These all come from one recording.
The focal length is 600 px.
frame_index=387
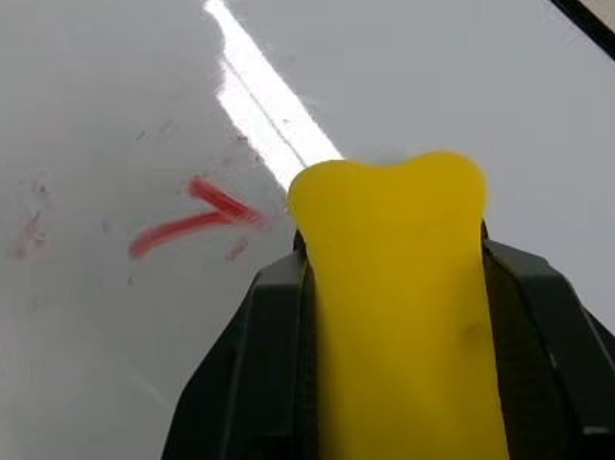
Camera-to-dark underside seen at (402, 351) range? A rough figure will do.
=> 3 in
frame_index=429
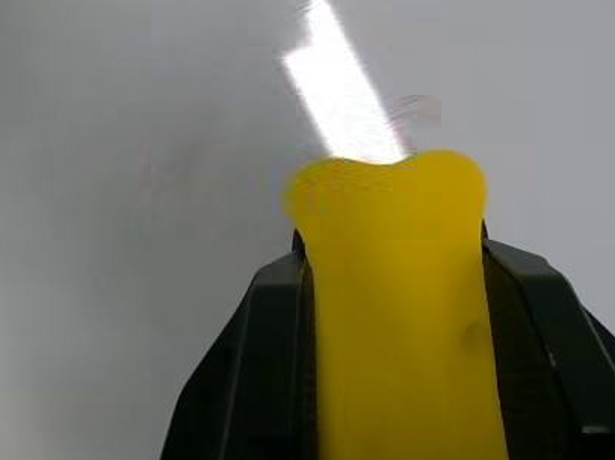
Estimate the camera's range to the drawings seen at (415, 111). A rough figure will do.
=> 5 in
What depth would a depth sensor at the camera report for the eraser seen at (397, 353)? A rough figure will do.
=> 3 in
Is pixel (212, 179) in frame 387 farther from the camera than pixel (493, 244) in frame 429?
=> Yep
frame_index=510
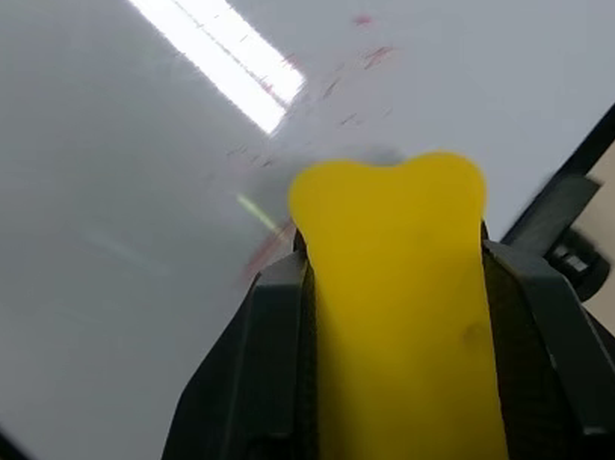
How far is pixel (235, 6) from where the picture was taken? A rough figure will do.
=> 5 in
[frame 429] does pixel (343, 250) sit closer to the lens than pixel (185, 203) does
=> Yep
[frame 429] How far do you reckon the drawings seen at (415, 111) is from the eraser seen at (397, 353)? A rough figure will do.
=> 3 in
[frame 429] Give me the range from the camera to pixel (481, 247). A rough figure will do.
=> 4 in
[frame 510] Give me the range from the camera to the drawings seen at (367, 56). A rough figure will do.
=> 5 in
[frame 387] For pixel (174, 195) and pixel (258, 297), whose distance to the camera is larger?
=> Pixel (174, 195)
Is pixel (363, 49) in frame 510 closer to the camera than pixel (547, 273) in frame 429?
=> Nope
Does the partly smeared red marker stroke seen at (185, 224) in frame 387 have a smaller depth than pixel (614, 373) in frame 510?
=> Nope
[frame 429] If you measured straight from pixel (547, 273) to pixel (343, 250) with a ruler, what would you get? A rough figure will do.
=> 1 in
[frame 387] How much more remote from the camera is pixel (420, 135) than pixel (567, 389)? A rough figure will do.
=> 3 in
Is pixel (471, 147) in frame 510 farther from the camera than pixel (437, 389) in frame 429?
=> Yep
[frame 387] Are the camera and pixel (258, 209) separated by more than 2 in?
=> Yep
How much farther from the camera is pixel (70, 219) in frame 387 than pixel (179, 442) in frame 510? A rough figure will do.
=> 3 in
